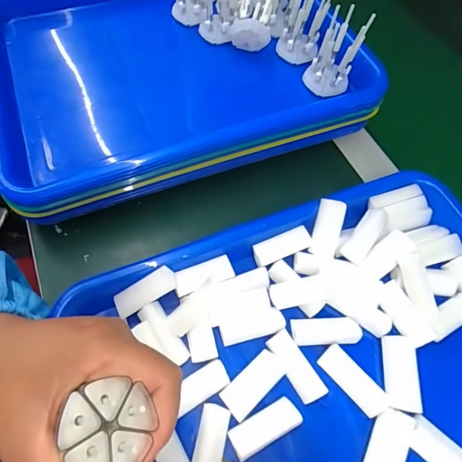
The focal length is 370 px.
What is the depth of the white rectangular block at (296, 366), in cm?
25.4
